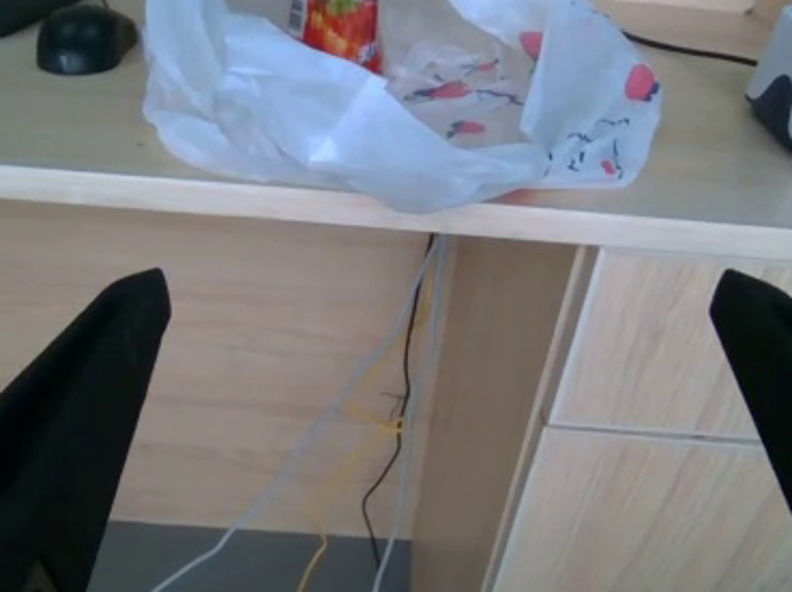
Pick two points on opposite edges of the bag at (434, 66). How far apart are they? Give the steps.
True span ~ 28.0 cm
Endpoints: (151, 66), (647, 66)
Apparent span = 647 - 151 = 496 px
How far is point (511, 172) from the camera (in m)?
0.284
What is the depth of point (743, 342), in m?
0.123
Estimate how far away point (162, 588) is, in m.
1.186
